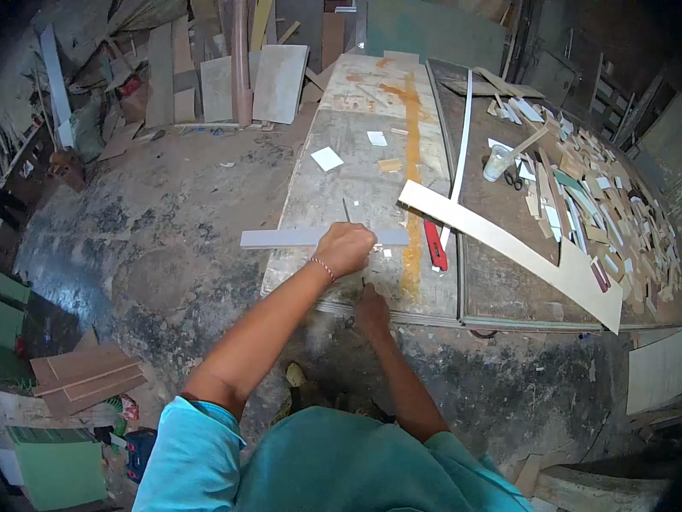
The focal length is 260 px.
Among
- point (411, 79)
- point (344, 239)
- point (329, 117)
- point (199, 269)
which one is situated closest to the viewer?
point (344, 239)

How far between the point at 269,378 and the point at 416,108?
4.403 feet

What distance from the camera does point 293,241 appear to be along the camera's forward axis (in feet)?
1.972

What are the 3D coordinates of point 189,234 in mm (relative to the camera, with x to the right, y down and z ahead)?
(-987, -145, 1508)

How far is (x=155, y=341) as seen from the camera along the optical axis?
1200 millimetres

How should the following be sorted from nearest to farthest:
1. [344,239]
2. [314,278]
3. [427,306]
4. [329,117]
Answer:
[314,278] → [344,239] → [427,306] → [329,117]

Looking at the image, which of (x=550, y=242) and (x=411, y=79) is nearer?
(x=550, y=242)

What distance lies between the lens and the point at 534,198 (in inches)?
23.66

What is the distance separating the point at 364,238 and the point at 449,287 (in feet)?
0.979

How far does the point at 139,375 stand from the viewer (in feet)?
3.573

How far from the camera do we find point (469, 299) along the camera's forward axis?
0.489 meters

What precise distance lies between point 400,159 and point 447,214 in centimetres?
24.4

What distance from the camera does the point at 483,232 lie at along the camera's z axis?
558 millimetres

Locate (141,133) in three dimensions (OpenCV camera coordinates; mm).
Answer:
(-2076, -1317, 1929)

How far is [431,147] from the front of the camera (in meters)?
0.739

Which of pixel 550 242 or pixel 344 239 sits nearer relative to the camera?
pixel 344 239

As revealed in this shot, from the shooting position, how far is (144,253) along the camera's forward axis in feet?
4.731

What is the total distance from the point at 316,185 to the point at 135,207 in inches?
72.79

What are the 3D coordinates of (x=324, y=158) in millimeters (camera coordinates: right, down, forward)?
(-44, -266, 682)

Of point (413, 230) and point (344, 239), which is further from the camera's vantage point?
point (413, 230)

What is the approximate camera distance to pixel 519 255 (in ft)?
1.739

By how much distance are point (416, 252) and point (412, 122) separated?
485mm

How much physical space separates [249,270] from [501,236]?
1.254 m
